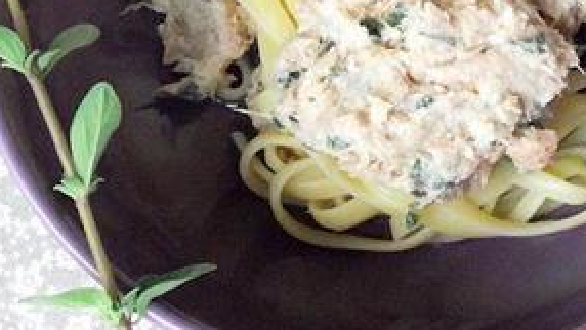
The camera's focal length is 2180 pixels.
camera proximity the green leaf at (93, 130) vs the spot at pixel (546, 277) ... the green leaf at (93, 130)
Distance (the green leaf at (93, 130), the creamy sauce at (435, 48)) ... 9.2 centimetres
the creamy sauce at (435, 48) z-depth ... 52.3 centimetres
